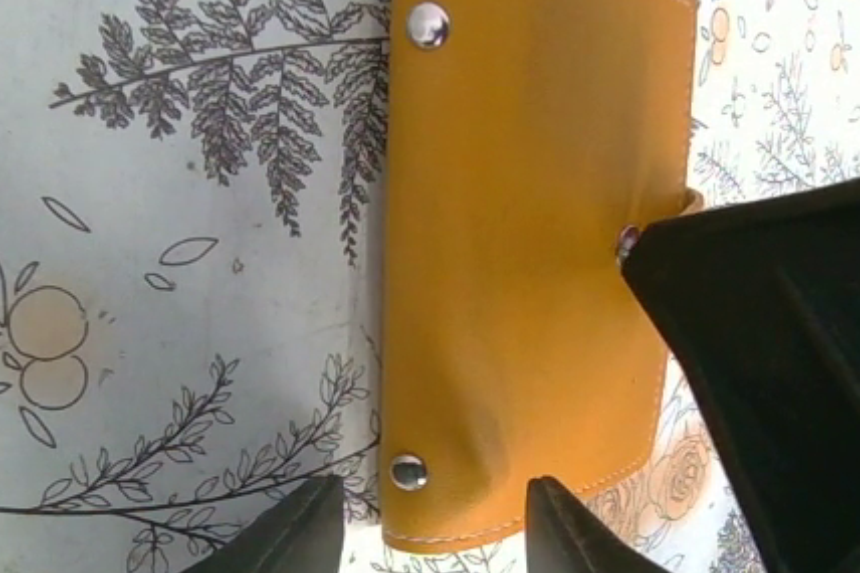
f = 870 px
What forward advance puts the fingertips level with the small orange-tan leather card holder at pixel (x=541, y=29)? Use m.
Approximately 0.053 m
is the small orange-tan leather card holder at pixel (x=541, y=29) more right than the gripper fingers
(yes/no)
Yes
